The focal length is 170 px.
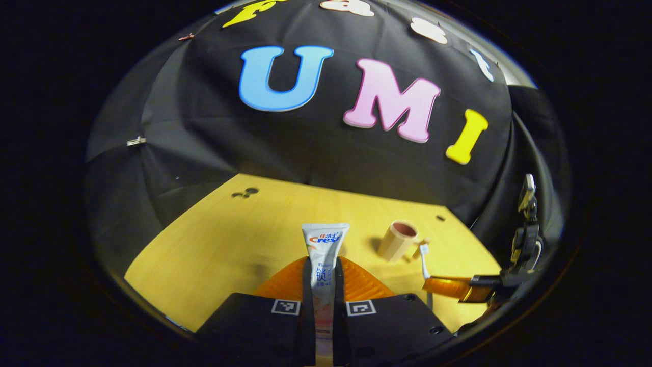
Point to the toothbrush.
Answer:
(424, 260)

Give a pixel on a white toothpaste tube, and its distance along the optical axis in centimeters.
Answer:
(324, 250), 13.2 centimeters

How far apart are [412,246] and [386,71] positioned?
0.678 m

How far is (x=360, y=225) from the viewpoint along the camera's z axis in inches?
20.38

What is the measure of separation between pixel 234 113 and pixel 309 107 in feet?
0.966

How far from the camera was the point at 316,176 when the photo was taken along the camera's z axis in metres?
0.678

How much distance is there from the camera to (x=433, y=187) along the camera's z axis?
0.661 metres

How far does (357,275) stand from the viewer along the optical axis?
0.335 ft

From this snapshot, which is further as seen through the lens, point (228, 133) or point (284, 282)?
point (228, 133)

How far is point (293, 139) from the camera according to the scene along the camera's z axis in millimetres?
572

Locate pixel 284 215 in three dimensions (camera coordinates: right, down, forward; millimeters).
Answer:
(-127, 103, 494)

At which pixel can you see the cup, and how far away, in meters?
(399, 240), 0.339 meters

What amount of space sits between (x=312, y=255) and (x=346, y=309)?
0.072m

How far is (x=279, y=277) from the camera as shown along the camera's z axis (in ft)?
0.319

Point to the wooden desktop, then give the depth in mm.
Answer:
(214,255), 279 mm

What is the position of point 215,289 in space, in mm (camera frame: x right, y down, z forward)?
(-214, 226, 198)

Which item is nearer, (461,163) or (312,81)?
(312,81)

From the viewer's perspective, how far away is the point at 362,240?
443 mm

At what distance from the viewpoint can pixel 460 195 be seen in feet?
2.197

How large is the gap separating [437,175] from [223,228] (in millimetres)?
855
